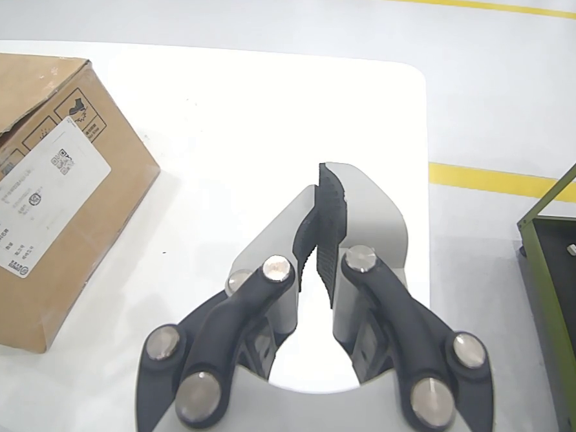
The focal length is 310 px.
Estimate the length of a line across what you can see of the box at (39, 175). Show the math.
Physical size: about 28.6 cm
Opposite edges: (39, 56), (39, 352)
Size in the image = 352 - 56 = 296 px
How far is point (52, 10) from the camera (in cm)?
208.8
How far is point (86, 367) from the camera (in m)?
0.28
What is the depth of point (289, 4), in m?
2.01
